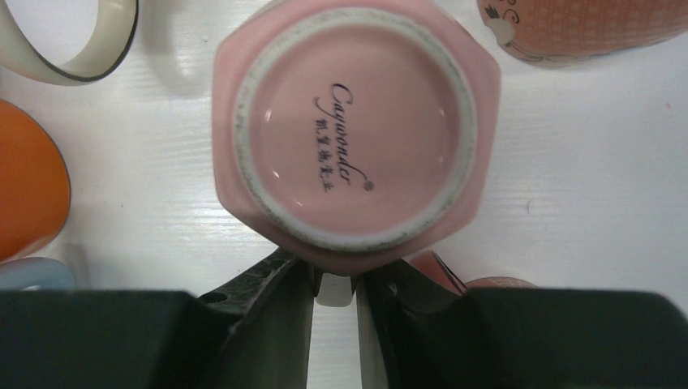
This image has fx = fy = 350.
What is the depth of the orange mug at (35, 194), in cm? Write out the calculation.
Actual span ≈ 6.4 cm
Edges: (35, 121), (35, 250)
Span in pixels = 250 − 121 = 129 px
Distance from the camera = focal length × actual span / span in pixels = 350 × 6.4 / 129 = 17.4 cm
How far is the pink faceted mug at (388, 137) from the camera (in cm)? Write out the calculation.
Actual span ≈ 5.7 cm
Edges: (212, 137), (492, 137)
Span in pixels = 492 − 212 = 280 px
Distance from the camera = focal length × actual span / span in pixels = 350 × 5.7 / 280 = 7.1 cm
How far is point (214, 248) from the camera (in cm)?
19.2
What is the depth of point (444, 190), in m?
0.070
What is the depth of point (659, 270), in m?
0.198
